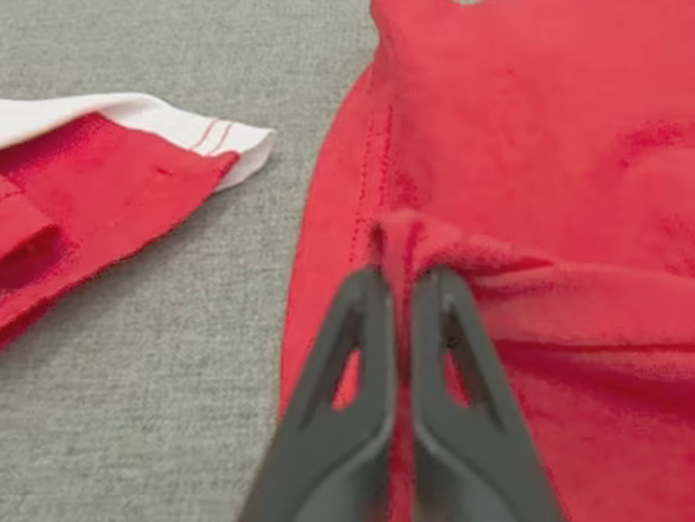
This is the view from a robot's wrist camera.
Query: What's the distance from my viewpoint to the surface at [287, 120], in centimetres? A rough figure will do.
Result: Roughly 22 centimetres
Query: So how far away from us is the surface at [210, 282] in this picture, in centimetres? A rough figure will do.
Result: Roughly 18 centimetres
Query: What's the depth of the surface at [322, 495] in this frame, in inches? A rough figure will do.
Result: Roughly 3 inches
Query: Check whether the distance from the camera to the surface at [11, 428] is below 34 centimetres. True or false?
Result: True
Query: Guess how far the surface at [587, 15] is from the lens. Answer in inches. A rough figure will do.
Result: Roughly 8 inches
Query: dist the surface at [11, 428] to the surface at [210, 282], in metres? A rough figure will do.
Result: Roughly 0.05 metres
